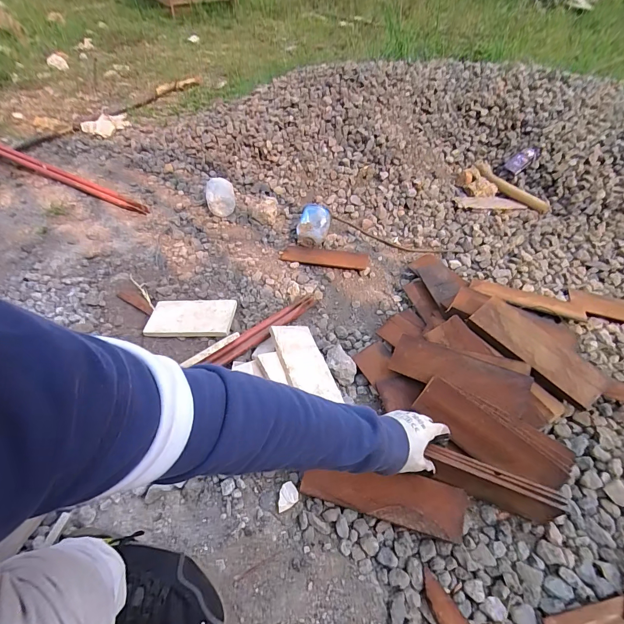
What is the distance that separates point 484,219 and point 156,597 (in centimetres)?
113.4

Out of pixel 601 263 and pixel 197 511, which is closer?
pixel 197 511

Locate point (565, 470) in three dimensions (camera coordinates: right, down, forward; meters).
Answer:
(0.397, 0.248, 0.534)

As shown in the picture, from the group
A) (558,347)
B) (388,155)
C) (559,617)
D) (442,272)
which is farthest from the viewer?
(388,155)

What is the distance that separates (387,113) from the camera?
123.9cm

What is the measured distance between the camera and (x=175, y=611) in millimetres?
450

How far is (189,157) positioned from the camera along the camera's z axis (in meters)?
1.33

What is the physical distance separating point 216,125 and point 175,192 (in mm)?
339

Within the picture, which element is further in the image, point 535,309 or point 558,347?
point 535,309

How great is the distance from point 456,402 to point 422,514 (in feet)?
0.63

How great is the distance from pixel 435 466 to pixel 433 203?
830 millimetres

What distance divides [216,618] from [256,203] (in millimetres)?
1000

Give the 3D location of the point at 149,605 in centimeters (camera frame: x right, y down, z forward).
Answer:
(-21.4, 38.8, 44.8)

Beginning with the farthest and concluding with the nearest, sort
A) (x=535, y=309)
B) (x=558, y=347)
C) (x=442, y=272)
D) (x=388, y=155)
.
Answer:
1. (x=388, y=155)
2. (x=442, y=272)
3. (x=535, y=309)
4. (x=558, y=347)

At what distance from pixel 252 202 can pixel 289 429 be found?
94.8 cm

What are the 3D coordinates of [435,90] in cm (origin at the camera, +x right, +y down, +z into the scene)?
(49.7, -88.9, 137.6)

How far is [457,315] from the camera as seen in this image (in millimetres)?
709

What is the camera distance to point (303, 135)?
1231mm

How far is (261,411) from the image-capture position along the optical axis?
334mm

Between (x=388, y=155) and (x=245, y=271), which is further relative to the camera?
(x=388, y=155)

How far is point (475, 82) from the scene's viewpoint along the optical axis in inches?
54.18

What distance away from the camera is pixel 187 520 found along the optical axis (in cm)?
55.9

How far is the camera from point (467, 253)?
0.96 m
